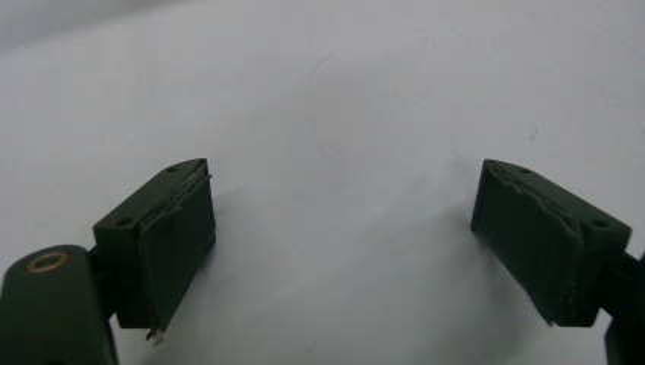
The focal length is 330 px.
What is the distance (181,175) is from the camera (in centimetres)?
7.7

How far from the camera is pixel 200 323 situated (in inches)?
3.57

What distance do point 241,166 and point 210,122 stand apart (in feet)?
0.072

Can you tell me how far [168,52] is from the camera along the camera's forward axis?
133mm

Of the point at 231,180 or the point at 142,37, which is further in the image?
the point at 142,37

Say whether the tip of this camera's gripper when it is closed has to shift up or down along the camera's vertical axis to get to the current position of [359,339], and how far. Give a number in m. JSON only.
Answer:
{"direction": "down", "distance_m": 0.037}

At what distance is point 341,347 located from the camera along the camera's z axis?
8.9cm

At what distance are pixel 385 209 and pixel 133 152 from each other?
8.8 centimetres

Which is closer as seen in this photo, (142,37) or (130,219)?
(130,219)

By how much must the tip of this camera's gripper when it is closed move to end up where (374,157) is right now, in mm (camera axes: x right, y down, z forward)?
(8, -15, 2)

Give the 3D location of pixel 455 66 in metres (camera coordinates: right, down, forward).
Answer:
(0.055, -0.047, 0.134)

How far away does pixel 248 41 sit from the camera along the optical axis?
137mm

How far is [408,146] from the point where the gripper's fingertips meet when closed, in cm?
2.8

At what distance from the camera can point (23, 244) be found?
9.9cm

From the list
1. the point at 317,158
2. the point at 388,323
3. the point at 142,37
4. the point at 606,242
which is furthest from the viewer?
the point at 142,37

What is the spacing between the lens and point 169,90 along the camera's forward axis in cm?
12.5

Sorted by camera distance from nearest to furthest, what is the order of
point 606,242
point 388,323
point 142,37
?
point 606,242, point 388,323, point 142,37

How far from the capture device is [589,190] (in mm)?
111

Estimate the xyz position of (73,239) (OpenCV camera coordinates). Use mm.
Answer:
(-76, 18, 100)

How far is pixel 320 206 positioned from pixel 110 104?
0.288 feet

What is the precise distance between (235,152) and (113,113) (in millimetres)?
49

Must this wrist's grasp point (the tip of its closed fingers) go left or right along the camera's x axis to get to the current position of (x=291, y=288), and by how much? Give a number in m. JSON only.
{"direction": "left", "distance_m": 0.019}

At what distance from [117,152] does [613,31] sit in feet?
0.688

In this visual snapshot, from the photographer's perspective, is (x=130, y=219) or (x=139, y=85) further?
(x=139, y=85)

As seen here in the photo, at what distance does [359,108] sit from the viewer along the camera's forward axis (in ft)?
0.405

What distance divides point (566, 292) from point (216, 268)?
85 millimetres

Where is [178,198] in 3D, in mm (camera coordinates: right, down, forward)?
(-31, 4, 72)
